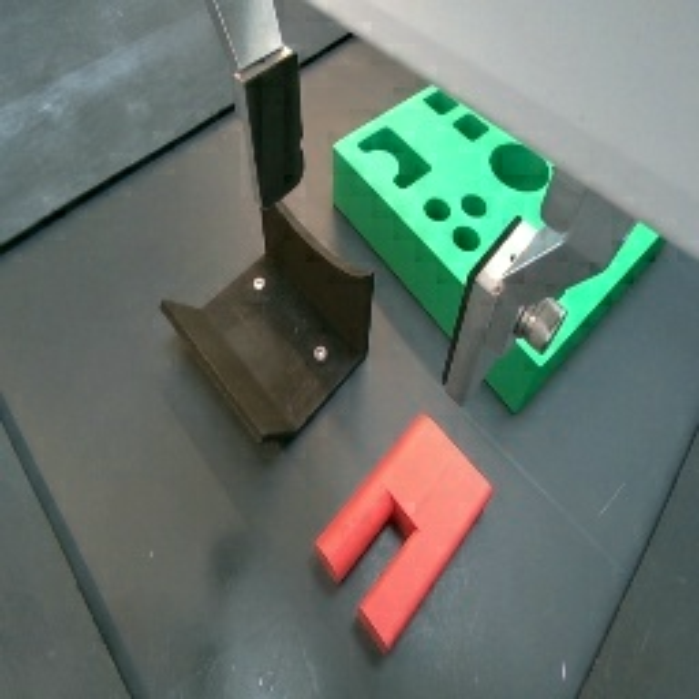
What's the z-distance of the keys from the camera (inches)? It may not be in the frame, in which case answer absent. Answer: absent
Point to the dark scooped fixture, then give the depth in inches. It may not be in the frame, in which case answer absent. Answer: [277, 337], 13.4 inches
Which is closer to where the photo was taken from, the spot at [372, 662] or the spot at [547, 244]? Answer: The spot at [547, 244] sits closer.
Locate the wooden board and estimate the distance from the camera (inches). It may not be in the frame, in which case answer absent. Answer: absent
